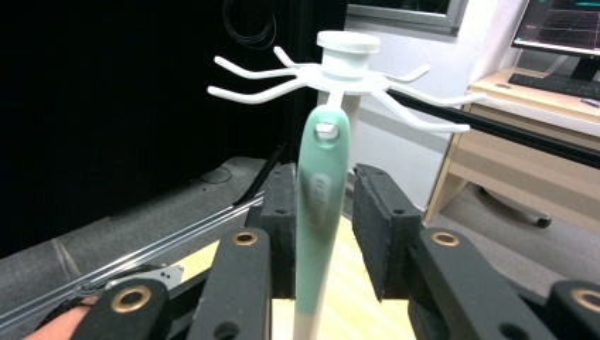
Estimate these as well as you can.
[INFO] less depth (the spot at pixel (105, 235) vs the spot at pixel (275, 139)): The spot at pixel (105, 235)
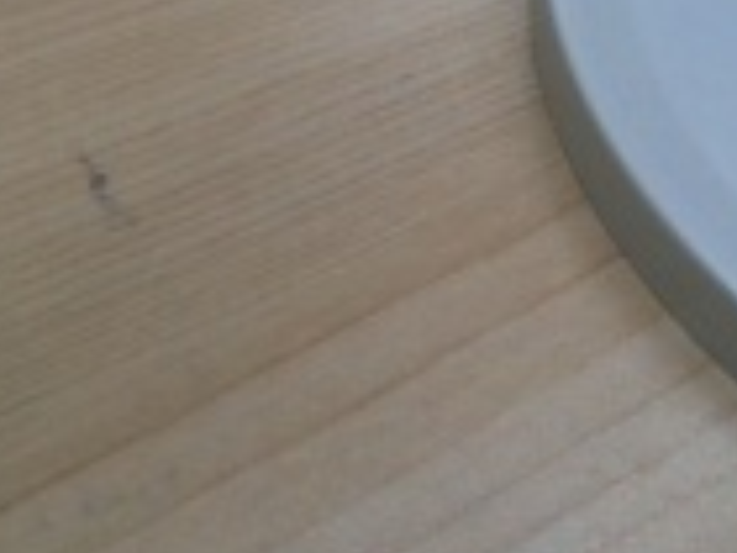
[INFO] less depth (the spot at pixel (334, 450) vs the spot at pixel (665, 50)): The spot at pixel (334, 450)
